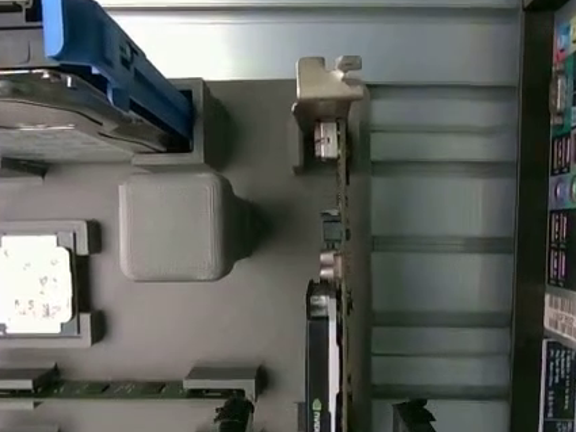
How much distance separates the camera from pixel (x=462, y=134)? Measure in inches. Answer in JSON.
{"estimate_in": 11.2}
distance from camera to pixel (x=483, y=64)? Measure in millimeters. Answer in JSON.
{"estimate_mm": 282}
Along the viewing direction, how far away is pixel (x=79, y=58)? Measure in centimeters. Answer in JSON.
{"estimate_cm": 12.9}
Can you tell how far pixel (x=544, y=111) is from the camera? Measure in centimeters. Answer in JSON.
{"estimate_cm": 26.2}
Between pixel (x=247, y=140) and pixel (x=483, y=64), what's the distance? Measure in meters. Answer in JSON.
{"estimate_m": 0.129}
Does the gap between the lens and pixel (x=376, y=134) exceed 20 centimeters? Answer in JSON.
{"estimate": true}
